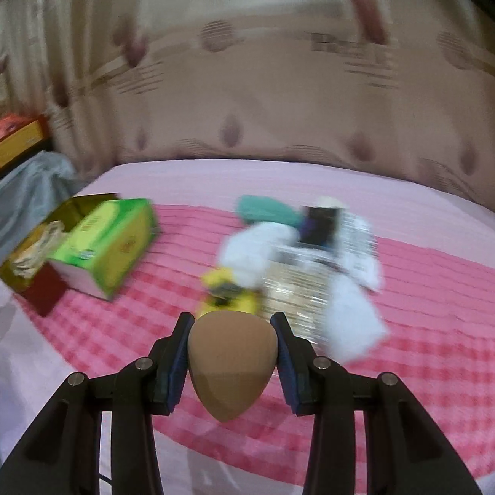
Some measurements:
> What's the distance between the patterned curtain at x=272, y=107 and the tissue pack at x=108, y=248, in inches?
It's about 15.0 in.
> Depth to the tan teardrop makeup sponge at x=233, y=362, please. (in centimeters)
Somewhere near 9.2 cm.
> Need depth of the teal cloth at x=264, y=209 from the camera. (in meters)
The teal cloth at x=264, y=209 sits about 0.255 m away.
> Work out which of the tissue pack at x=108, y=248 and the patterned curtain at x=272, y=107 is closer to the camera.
The tissue pack, I think.
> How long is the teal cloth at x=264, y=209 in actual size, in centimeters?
Around 7.8 cm, longest side.
